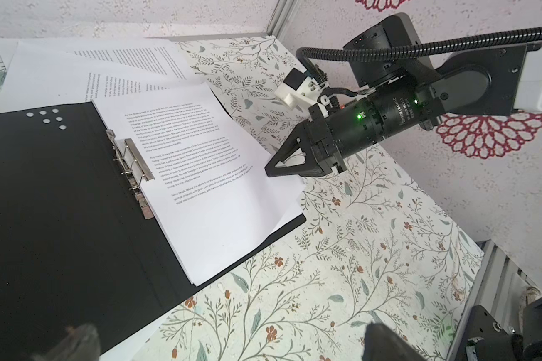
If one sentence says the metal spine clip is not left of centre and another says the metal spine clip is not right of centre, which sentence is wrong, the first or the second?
the first
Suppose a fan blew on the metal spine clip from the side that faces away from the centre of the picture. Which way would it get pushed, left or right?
right
